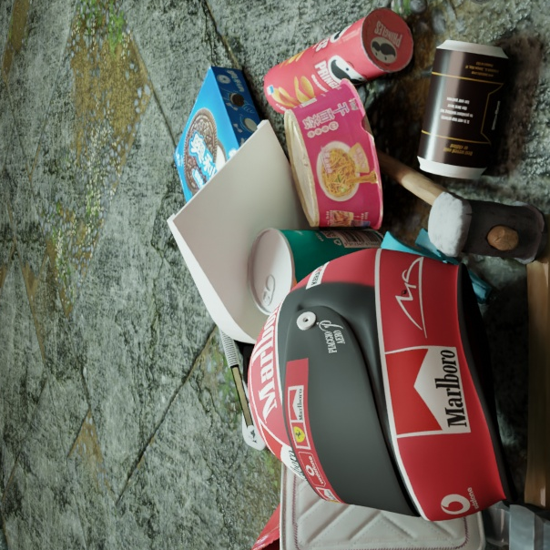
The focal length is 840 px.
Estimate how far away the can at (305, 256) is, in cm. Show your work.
Edge pixels: (258, 309), (381, 234)
Physical size across the line of sight: about 17.0 cm
Apparent size = sqrt((381 - 258)^2 + (309 - 234)^2) = 144 px
Depth = focal length * physical size / apparent size = 840 * 17.0 / 144 = 99.2 cm
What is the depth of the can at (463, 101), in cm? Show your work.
Edge pixels: (474, 43), (452, 178)
Physical size across the line of sight: about 13.7 cm
Apparent size = sqrt((474 - 452)^2 + (178 - 43)^2) = 137 px
Depth = focal length * physical size / apparent size = 840 * 13.7 / 137 = 84.0 cm
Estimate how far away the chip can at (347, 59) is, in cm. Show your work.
Edge pixels: (270, 106), (409, 28)
Physical size across the line of sight: about 19.6 cm
Apparent size = sqrt((409 - 270)^2 + (106 - 28)^2) = 159 px
Depth = focal length * physical size / apparent size = 840 * 19.6 / 159 = 103.5 cm
